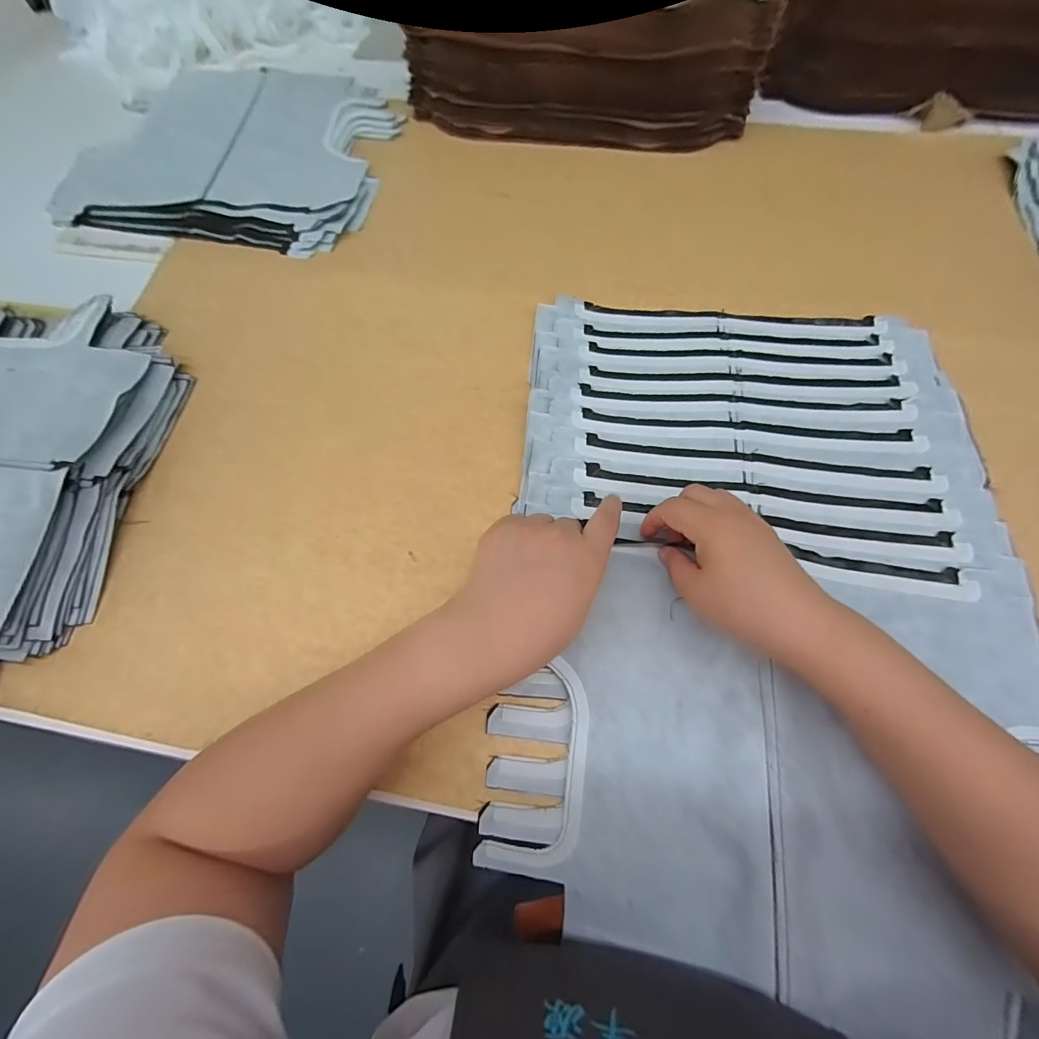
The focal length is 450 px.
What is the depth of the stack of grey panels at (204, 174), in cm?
56.6
